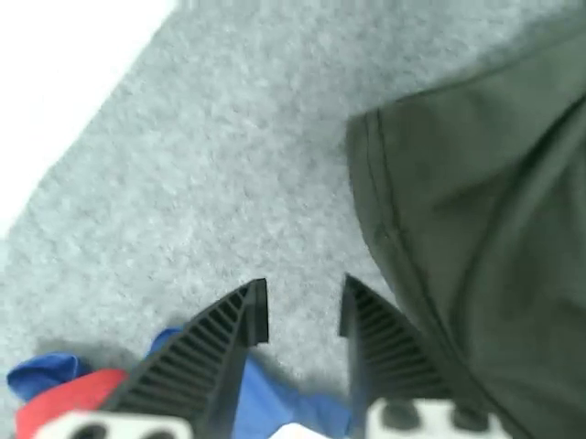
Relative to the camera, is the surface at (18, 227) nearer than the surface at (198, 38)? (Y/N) N
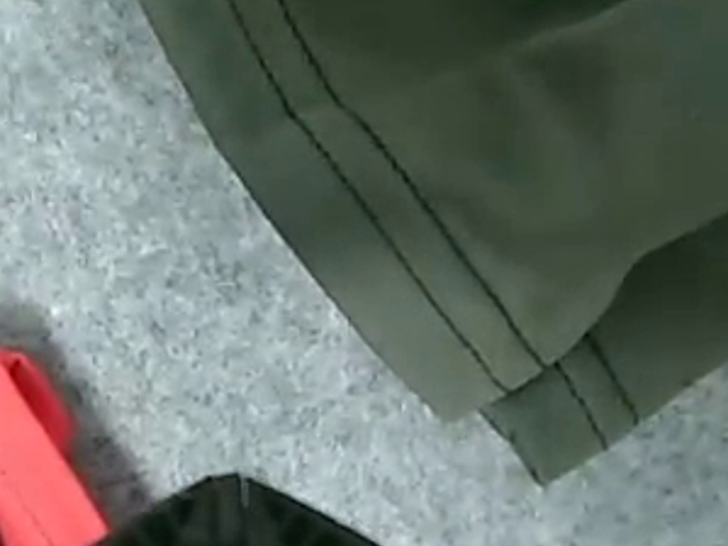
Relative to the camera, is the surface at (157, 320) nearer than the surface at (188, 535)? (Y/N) N
